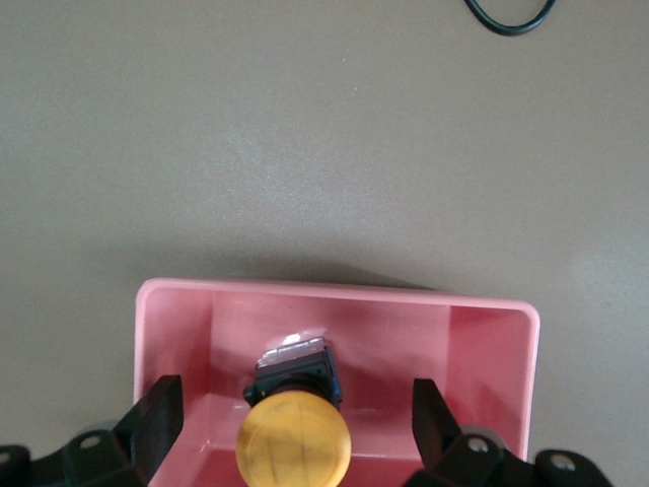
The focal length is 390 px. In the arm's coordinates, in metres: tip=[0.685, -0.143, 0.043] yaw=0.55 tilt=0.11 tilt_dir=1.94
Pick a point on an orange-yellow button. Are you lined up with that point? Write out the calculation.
Orange-yellow button: at (293, 440)
Going straight down, the gripper lands at: (301, 388)
Offset right in the image: about -0.001 m
Offset up in the image: about -0.005 m
Image right, in the arm's axes = (cos(yaw), sin(yaw)) = (cos(0.55), sin(0.55)) = (0.853, 0.523)
Image up, in the arm's axes = (-sin(yaw), cos(yaw)) = (-0.523, 0.853)
Move = offset right * image right + offset up * image up = -0.001 * (0.853, 0.523) + (-0.005) * (-0.523, 0.853) = (0.002, -0.005) m
Target = tip + move = (0.685, -0.143) + (0.002, -0.005) = (0.687, -0.148) m
Distance to move = sqrt(0.002^2 + (-0.005)^2) = 0.005 m
Lined up (within 0.02 m)? 0.005 < 0.02, so yes
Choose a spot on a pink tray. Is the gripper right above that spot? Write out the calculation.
Pink tray: at (334, 296)
Going straight down, the gripper lands at: (301, 388)
Offset right in the image: about 0.013 m
Offset up in the image: about 0.041 m
Image right, in the arm's axes = (cos(yaw), sin(yaw)) = (cos(0.55), sin(0.55)) = (0.853, 0.523)
Image up, in the arm's axes = (-sin(yaw), cos(yaw)) = (-0.523, 0.853)
Move = offset right * image right + offset up * image up = 0.013 * (0.853, 0.523) + 0.041 * (-0.523, 0.853) = (-0.010, 0.042) m
Target = tip + move = (0.685, -0.143) + (-0.010, 0.042) = (0.675, -0.101) m
Distance to move = sqrt((-0.010)^2 + 0.042^2) = 0.043 m
Lined up (within 0.02 m)? 0.043 >= 0.02, so no
